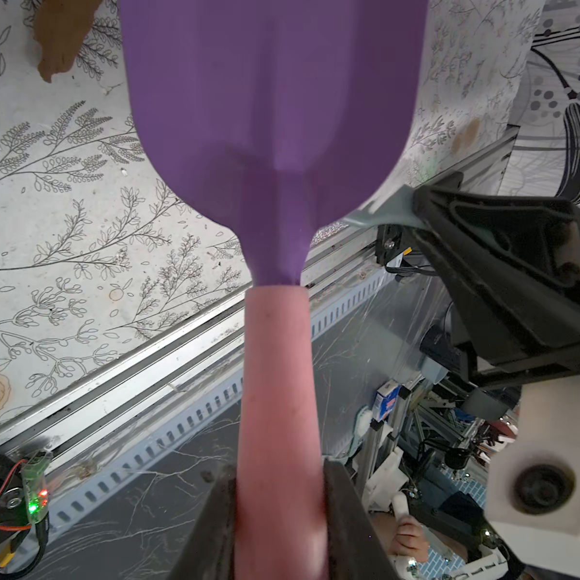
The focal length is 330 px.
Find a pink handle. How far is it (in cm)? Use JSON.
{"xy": [279, 550], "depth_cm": 6.9}
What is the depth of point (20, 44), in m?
0.147
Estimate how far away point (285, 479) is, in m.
0.072
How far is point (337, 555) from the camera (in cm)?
6.8
